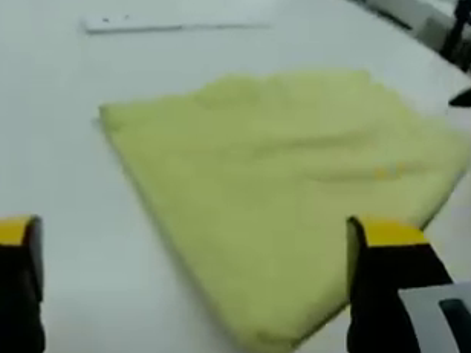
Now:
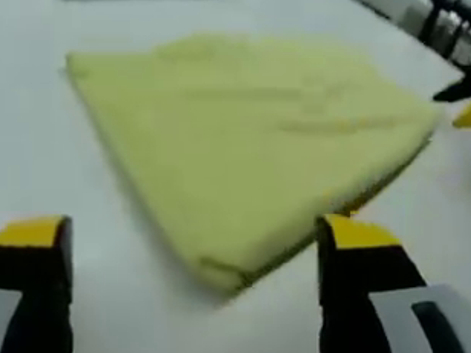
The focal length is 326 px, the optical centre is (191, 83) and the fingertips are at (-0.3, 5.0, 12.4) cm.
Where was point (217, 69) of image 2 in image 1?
[254, 116]
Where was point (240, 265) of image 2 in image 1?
[290, 335]
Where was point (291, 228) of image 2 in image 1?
[334, 292]
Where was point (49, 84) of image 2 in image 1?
[81, 136]
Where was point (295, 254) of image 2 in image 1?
[337, 314]
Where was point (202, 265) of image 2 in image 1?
[257, 340]
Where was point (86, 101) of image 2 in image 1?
[122, 156]
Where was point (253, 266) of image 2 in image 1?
[300, 333]
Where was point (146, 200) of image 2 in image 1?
[193, 270]
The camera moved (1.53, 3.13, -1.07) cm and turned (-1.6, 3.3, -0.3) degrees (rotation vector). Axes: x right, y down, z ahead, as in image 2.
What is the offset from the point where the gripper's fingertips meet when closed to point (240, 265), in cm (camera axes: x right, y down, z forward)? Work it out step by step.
In image 1: (290, 335)
Lens distortion: too large to triangulate
Depth ≈ 13.1 cm
Right of the camera ≈ 2.3 cm
Down from the camera ≈ 8.3 cm
From the fingertips = (right, down, depth) - fingertips = (2.3, 8.3, 13.1) - (-0.3, 5.0, 12.4) = (2.6, 3.3, 0.7) cm
Between the fingers? no
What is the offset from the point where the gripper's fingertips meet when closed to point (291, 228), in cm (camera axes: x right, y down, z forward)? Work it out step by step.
In image 1: (334, 292)
Lens distortion: too large to triangulate
Depth ≈ 16.0 cm
Right of the camera ≈ 5.5 cm
Down from the camera ≈ 8.0 cm
From the fingertips = (right, down, depth) - fingertips = (5.5, 8.0, 16.0) - (-0.3, 5.0, 12.4) = (5.8, 3.0, 3.6) cm
Between the fingers? no
